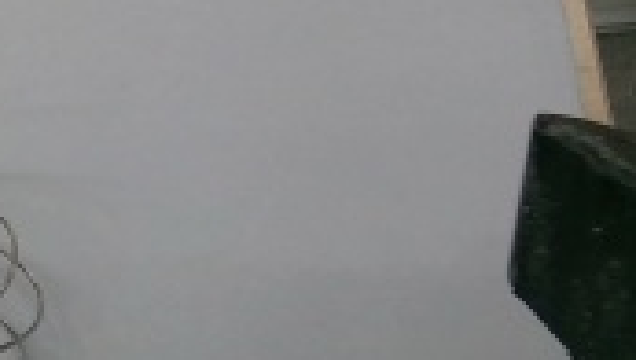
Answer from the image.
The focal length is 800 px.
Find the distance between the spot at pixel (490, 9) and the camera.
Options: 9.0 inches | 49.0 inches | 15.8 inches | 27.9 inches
9.0 inches
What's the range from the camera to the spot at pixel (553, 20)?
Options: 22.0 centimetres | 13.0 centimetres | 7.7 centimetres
22.0 centimetres
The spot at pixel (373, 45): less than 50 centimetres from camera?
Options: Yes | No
Yes
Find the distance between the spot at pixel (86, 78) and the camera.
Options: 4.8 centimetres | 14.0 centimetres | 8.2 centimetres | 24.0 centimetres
24.0 centimetres
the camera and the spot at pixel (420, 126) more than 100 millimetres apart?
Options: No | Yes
Yes
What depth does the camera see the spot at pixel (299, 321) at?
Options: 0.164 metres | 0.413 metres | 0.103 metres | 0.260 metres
0.164 metres
